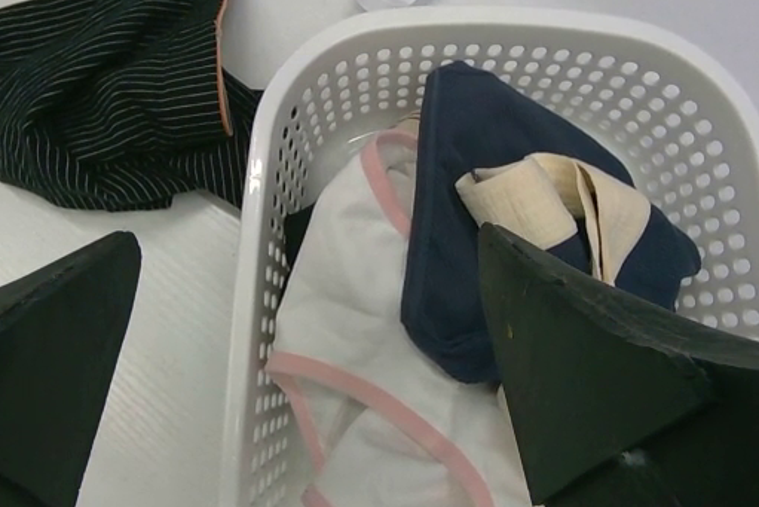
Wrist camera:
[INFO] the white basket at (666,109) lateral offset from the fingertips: right 18.5 cm
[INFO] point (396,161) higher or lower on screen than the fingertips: higher
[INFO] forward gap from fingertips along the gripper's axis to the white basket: 13.9 cm
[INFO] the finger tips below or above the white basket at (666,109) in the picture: below
